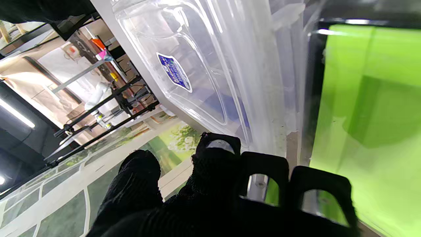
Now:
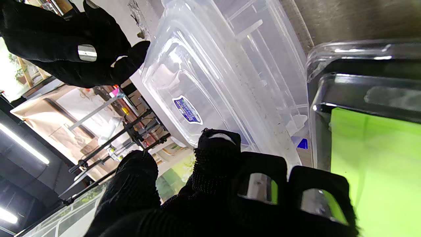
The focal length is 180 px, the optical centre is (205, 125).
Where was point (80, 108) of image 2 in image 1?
[65, 70]
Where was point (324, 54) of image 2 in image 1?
out of view
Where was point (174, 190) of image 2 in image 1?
[159, 157]
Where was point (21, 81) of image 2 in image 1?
out of view
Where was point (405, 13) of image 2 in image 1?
out of view
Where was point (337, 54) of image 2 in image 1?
out of view
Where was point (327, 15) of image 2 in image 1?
out of view
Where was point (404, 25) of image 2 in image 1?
out of view
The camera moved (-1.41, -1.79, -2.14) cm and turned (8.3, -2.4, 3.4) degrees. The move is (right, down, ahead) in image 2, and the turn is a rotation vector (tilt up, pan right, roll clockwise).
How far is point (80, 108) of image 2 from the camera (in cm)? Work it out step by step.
In image 1: (65, 70)
Lens distortion: small
Without the rotation = (65, 70) rotated by (-8.3, 2.4, -3.4) degrees = (78, 106)
Parallax in x = 78 - 80 = -2 px, too small to triangulate
Depth: about 213.7 cm
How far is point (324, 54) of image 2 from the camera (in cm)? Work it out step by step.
In image 1: out of view, so can't triangulate
Depth: about 8.6 cm
